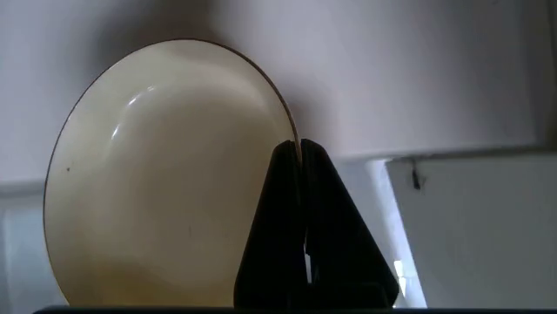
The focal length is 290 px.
Measured in 3D, the distance from point x=149, y=198 to the shallow bowl at x=165, y=174 is 17 millimetres.
Going straight from point x=53, y=242 to point x=171, y=51 covers 118 millimetres.
The z-distance from the camera to point x=53, y=242 is 148 millimetres.
Relative to the camera, the shallow bowl at x=165, y=174 sits at a depth of 167 millimetres.
